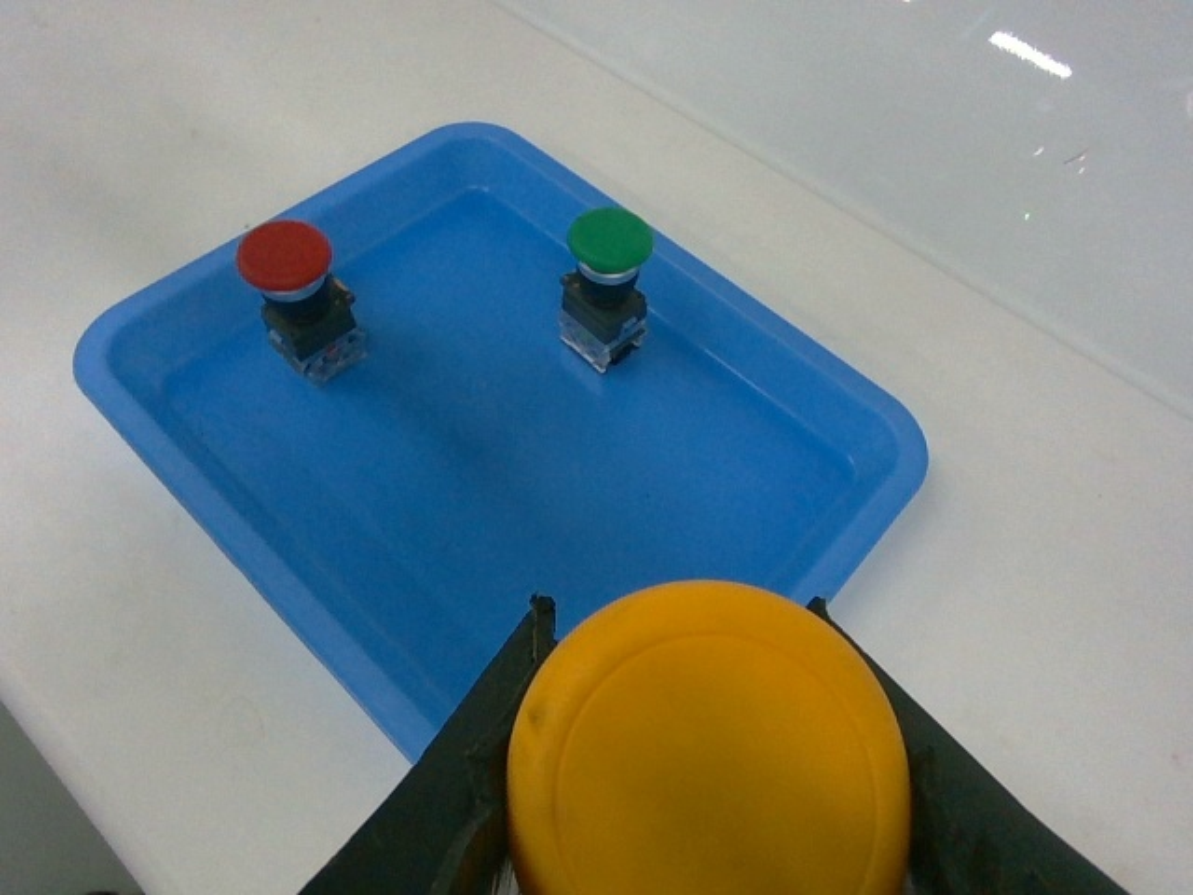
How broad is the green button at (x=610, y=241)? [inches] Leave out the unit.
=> 1.5
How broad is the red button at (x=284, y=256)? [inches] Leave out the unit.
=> 1.5
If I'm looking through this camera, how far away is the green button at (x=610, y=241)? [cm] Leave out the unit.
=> 32.5
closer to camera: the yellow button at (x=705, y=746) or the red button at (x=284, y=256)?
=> yellow button
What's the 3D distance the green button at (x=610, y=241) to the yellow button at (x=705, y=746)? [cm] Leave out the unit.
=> 28.3
